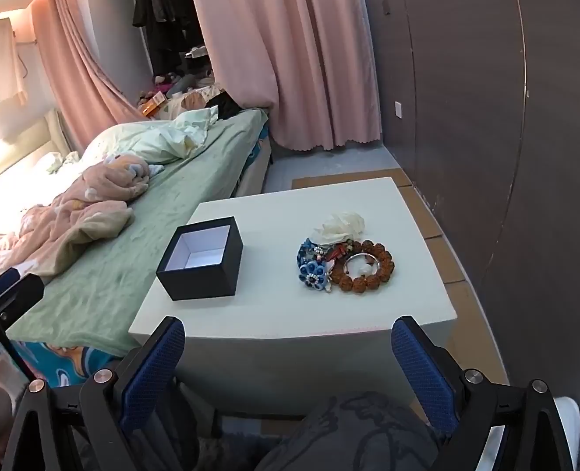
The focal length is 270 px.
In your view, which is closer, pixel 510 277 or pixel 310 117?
pixel 510 277

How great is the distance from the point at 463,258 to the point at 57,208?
1.386m

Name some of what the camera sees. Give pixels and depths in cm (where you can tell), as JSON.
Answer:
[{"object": "black box", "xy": [202, 257], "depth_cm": 44.1}, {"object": "brown bead bracelet", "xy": [366, 266]}, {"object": "white tabletop", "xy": [283, 312], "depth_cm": 32.2}, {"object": "bed", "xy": [143, 224], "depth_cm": 59.0}]

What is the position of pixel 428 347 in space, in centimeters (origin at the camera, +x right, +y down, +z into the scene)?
(4.9, 3.9, 8.1)

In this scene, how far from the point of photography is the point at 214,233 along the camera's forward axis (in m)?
0.435

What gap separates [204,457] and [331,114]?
187.9 centimetres

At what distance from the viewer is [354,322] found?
11.29 inches

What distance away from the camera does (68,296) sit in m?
0.422

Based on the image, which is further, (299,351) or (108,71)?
(108,71)

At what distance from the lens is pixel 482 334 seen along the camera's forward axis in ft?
1.999

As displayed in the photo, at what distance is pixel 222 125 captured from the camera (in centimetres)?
130.9

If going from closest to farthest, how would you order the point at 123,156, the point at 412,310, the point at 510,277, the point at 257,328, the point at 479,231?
1. the point at 412,310
2. the point at 257,328
3. the point at 510,277
4. the point at 479,231
5. the point at 123,156

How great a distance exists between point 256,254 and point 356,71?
1.563m

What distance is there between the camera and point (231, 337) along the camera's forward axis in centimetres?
30.1

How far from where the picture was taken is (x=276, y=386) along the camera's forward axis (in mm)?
379

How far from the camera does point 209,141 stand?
1102mm

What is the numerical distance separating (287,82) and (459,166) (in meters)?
1.215

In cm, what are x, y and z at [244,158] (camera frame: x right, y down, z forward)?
(-19.3, -32.9, 110.8)
